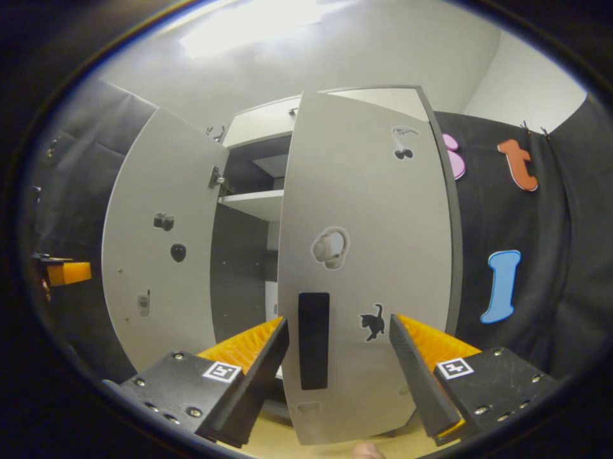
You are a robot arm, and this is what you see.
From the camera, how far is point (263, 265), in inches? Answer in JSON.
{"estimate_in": 26.4}
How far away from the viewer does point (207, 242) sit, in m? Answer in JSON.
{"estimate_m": 0.458}
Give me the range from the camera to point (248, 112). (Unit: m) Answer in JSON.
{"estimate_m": 0.541}
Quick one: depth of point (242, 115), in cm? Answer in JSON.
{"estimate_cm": 54.8}
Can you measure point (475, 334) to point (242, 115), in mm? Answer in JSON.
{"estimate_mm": 1214}
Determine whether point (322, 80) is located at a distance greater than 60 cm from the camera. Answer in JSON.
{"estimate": true}
